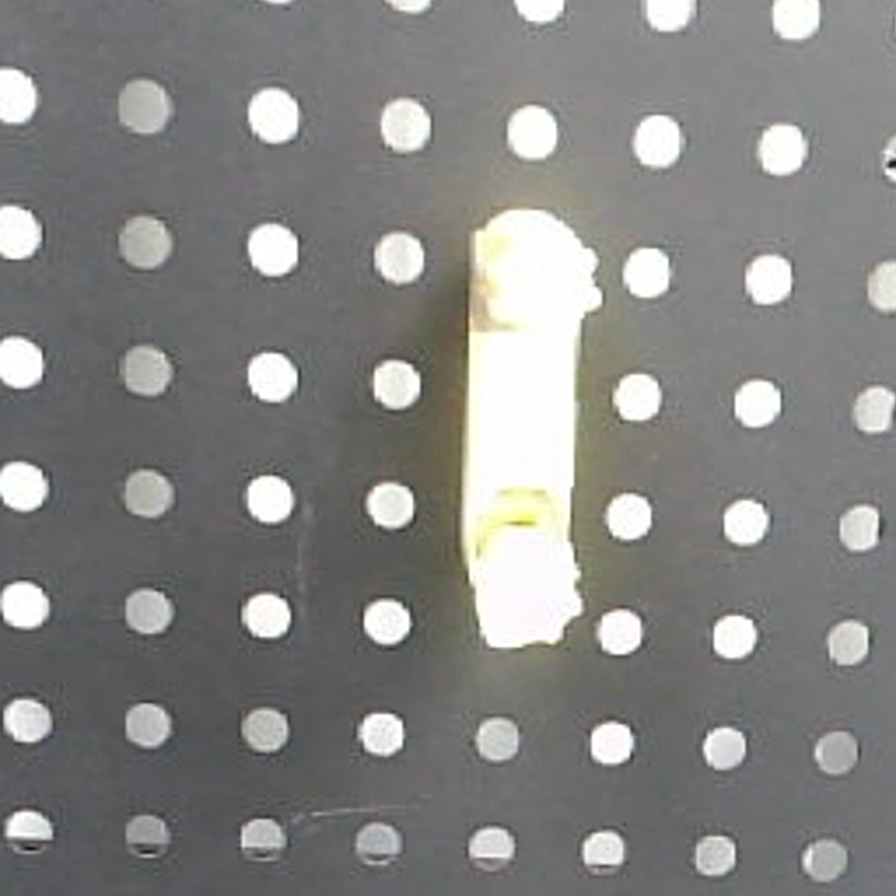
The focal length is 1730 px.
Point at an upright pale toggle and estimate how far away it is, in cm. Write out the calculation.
Position in the image: (519, 425)
Edge pixels: (518, 650), (536, 212)
Apparent span = sqrt((536 - 518)^2 + (650 - 212)^2) = 438 px
True span ≈ 5.6 cm
Depth = focal length * true span / apparent span = 1730 * 5.6 / 438 = 22.1 cm
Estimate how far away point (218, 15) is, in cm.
21.6
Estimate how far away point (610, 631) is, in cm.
23.9
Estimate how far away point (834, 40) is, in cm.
22.1
